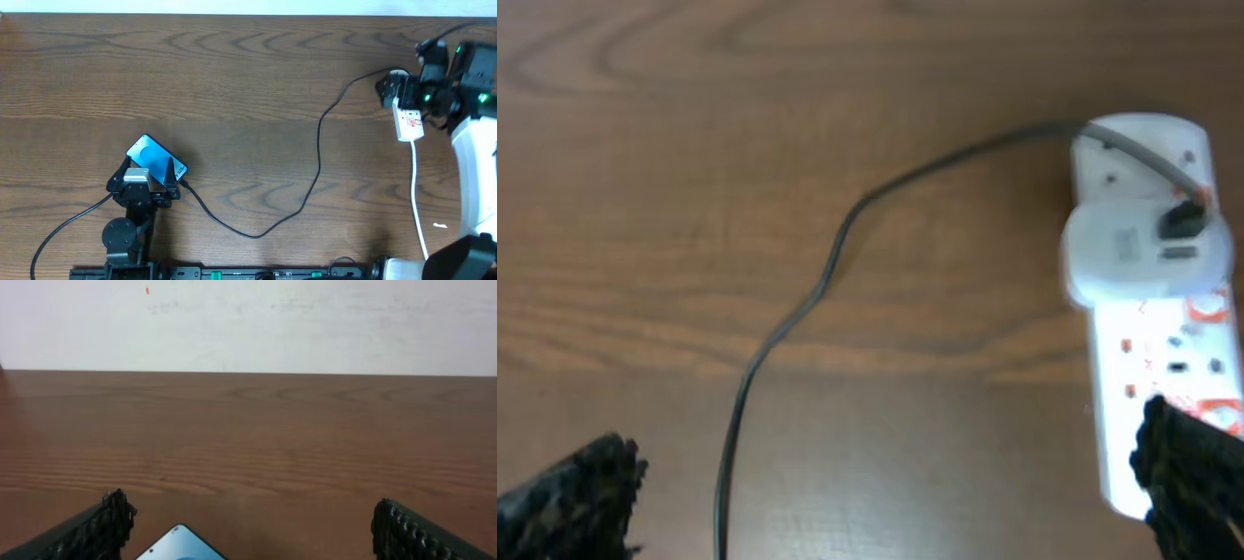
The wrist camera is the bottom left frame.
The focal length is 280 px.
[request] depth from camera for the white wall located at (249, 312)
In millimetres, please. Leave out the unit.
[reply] 552
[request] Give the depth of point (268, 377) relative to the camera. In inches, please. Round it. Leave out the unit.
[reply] 24
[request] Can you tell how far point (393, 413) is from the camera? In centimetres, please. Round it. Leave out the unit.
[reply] 48
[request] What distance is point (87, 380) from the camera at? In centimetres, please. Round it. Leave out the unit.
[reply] 58
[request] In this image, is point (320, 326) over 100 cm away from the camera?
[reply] no
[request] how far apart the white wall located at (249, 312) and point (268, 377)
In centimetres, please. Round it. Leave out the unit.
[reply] 14
